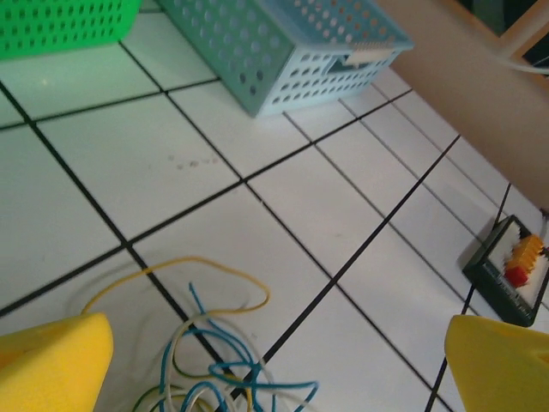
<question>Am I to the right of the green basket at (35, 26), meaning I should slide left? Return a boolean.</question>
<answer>True</answer>
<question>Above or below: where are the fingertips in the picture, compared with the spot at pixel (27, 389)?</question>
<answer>In the picture, the fingertips are above the spot at pixel (27, 389).</answer>
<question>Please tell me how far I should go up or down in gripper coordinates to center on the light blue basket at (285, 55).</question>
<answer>The gripper should go 6.2 centimeters up.</answer>
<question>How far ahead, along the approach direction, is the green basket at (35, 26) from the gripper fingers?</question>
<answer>16.8 centimeters in the pointing direction.</answer>
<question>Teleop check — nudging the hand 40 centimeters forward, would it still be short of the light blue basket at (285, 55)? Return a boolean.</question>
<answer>False</answer>
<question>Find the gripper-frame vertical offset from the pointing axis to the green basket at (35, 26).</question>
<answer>You'd move 8.1 centimeters up.</answer>
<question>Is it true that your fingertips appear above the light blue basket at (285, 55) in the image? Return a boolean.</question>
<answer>False.</answer>
